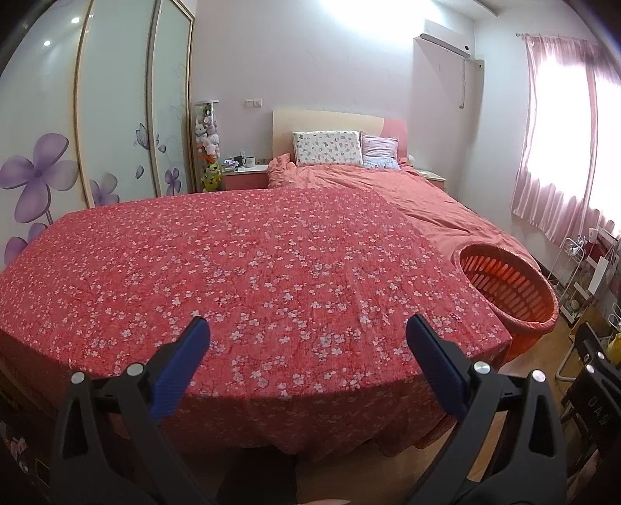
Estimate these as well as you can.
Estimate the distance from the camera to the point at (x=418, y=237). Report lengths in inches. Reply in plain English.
The scene depth at the point at (x=418, y=237) is 17.5 in.
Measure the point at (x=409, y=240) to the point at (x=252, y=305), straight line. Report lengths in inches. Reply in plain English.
In the real scene, the point at (x=409, y=240) and the point at (x=252, y=305) are separated by 12.3 in, point to point.
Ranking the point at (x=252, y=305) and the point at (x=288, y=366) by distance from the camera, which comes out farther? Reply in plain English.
Given the point at (x=252, y=305) and the point at (x=288, y=366), the farther one from the lens is the point at (x=252, y=305).
